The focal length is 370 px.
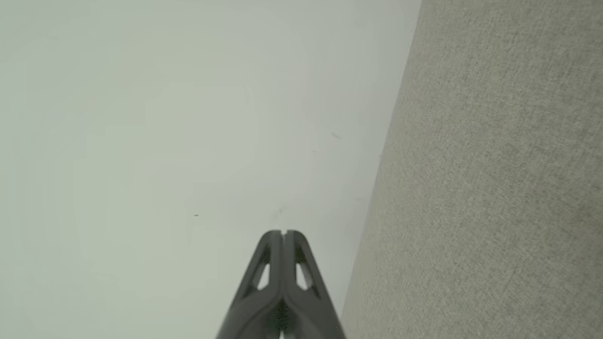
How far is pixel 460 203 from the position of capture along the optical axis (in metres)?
0.224

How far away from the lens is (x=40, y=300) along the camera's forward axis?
2.470 feet

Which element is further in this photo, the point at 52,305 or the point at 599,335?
the point at 52,305

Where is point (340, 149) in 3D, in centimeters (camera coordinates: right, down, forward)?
(6.7, -3.5, 66.7)

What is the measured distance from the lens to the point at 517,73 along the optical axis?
7.73 inches

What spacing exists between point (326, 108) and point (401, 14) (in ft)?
0.576

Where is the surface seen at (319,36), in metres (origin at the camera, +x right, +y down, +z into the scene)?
(0.027, -0.203, 0.598)

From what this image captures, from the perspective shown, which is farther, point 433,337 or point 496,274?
point 433,337

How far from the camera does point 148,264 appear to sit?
73.4 cm

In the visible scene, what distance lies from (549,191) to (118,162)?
658 mm

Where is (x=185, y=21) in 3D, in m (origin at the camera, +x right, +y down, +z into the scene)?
(-0.176, -0.223, 0.582)

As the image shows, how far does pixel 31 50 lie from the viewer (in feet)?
1.915

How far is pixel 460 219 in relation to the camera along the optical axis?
22.1cm

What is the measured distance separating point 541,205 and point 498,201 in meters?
0.028

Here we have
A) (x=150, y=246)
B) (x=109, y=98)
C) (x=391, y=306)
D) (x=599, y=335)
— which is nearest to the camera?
(x=599, y=335)

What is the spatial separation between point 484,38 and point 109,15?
1.793 ft

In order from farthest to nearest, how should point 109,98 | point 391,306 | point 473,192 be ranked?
point 109,98 → point 391,306 → point 473,192

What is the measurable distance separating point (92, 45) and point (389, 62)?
0.466 meters

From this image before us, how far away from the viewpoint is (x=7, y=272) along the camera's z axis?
0.722 m

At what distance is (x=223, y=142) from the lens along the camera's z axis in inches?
25.67

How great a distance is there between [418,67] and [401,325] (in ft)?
0.716

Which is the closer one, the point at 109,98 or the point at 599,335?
the point at 599,335

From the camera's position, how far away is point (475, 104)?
0.750ft
